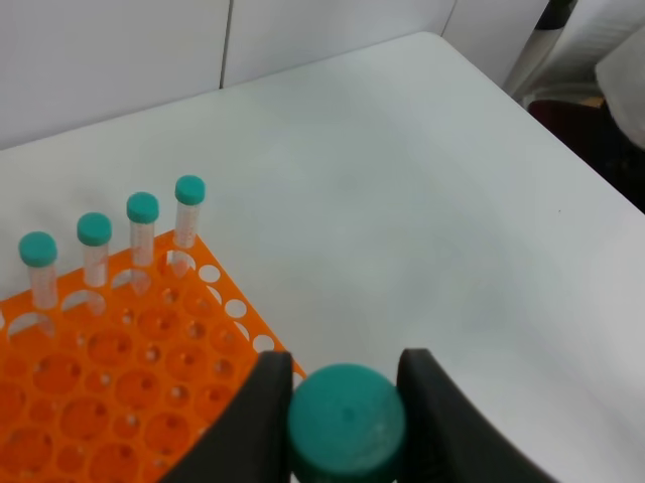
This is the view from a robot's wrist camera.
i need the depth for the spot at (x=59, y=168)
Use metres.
0.509 metres
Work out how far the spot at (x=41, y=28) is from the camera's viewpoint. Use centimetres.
45.3 centimetres
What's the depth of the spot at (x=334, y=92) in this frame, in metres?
0.676 metres
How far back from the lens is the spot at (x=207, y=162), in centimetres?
56.0 centimetres
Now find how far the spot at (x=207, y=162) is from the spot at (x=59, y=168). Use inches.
4.8 inches
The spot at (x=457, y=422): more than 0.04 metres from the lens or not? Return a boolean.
true
